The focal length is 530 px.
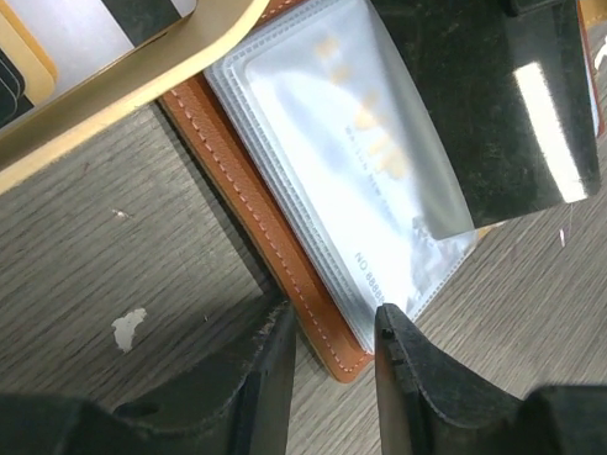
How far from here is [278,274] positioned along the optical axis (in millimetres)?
143

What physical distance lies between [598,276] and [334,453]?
0.535 feet

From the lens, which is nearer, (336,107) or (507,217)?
(336,107)

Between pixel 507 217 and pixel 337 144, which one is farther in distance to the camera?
pixel 507 217

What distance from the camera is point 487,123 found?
0.154 m

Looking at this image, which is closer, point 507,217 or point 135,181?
point 135,181

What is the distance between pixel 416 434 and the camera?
0.213 feet

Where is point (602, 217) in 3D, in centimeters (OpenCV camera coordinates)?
(14.3, -0.5, 24.5)

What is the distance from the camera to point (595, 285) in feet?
0.807

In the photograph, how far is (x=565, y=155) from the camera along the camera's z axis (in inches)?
6.01

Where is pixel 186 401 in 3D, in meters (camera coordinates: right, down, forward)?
(-0.017, 0.025, 0.076)

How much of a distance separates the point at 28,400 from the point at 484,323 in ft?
0.625

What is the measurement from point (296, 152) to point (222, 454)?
0.090 m

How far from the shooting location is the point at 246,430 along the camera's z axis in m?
0.075

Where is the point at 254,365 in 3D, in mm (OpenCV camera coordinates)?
(-8, 24, 93)

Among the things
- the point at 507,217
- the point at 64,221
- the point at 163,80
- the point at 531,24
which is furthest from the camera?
the point at 507,217

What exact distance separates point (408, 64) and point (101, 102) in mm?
94

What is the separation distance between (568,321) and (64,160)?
0.217 meters

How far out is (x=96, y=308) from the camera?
12.5 cm

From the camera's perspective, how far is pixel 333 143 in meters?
0.143

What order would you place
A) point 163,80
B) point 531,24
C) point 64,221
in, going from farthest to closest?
1. point 531,24
2. point 64,221
3. point 163,80

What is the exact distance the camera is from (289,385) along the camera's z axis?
13.4 centimetres

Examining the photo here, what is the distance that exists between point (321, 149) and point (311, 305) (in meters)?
0.042
